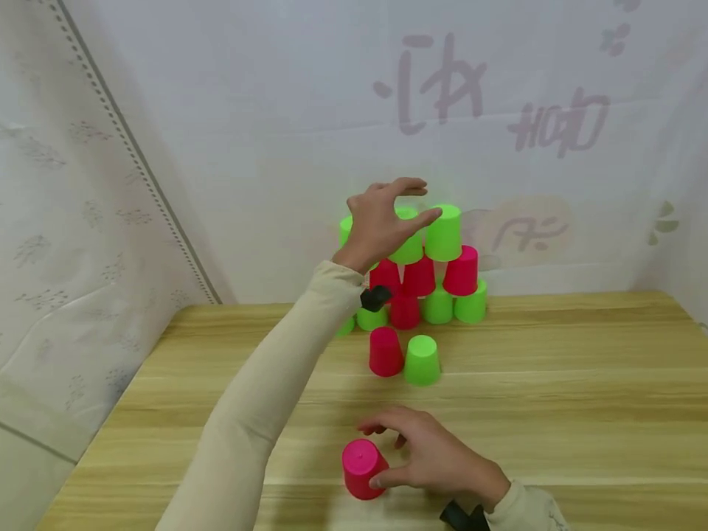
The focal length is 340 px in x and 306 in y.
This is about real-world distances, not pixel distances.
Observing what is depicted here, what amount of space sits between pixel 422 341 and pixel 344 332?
17.6cm

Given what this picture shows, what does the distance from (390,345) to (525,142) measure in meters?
0.396

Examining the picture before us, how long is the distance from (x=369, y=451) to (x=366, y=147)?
433mm

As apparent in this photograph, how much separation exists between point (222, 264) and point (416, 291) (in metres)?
0.360

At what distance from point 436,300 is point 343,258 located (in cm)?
29.5

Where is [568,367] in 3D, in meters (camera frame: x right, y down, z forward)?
(0.362, 0.191, 0.553)

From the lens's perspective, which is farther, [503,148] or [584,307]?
[584,307]

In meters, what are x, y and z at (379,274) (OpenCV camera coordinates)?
(0.044, 0.016, 0.575)

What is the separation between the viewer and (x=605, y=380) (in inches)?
20.79

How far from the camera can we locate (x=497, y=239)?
0.602 metres

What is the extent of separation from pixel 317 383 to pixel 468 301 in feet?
0.990

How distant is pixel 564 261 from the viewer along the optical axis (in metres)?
0.621

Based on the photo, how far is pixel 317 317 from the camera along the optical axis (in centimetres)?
34.6

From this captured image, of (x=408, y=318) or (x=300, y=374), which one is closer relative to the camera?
(x=300, y=374)

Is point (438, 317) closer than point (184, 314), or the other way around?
point (438, 317)

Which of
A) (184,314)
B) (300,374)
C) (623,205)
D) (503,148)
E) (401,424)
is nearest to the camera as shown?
(300,374)

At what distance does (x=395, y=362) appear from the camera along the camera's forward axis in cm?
56.3

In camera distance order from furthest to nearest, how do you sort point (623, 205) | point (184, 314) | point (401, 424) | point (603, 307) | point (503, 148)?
point (184, 314)
point (603, 307)
point (623, 205)
point (503, 148)
point (401, 424)

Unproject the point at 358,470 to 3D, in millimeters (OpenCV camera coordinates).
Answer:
(6, 261, 396)

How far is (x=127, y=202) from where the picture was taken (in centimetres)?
58.8

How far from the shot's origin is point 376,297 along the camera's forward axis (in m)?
0.412

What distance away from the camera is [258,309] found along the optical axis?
28.11 inches

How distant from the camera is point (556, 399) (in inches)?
20.10
